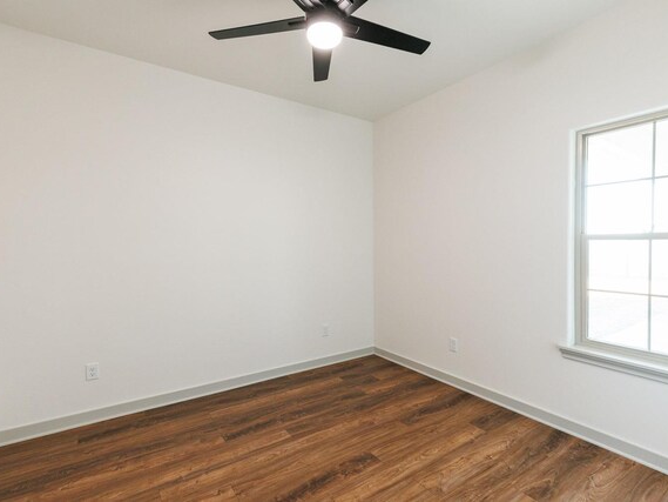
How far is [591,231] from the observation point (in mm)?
2298

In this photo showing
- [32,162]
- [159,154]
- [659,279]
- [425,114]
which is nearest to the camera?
[659,279]

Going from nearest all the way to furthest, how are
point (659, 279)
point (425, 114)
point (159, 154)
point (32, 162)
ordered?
point (659, 279), point (32, 162), point (159, 154), point (425, 114)

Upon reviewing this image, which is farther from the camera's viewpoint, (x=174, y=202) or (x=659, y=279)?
(x=174, y=202)

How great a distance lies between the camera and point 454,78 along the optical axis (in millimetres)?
2970

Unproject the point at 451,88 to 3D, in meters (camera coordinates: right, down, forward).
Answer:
(1.06, -1.46, 3.10)

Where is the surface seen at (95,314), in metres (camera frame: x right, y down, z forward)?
(-1.75, 0.47, 2.60)

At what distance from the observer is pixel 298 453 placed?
220cm

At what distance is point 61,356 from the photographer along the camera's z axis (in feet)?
8.18

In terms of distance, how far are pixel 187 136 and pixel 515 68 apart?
2.66 metres

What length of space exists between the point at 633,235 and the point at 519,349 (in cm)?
109

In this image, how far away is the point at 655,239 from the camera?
2.03 metres

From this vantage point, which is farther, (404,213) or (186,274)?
(404,213)

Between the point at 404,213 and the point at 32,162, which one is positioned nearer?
the point at 32,162

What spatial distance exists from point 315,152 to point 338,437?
8.61ft

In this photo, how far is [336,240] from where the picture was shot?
3.80 metres

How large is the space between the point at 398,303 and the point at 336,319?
698 millimetres

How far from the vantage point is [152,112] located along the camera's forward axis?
110 inches

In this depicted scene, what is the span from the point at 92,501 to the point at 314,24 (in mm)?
2623

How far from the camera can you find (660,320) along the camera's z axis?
203cm

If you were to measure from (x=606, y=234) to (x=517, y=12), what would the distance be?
4.97 feet

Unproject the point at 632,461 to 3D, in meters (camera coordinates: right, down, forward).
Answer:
(1.77, 1.25, 2.02)

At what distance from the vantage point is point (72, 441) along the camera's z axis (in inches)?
92.9
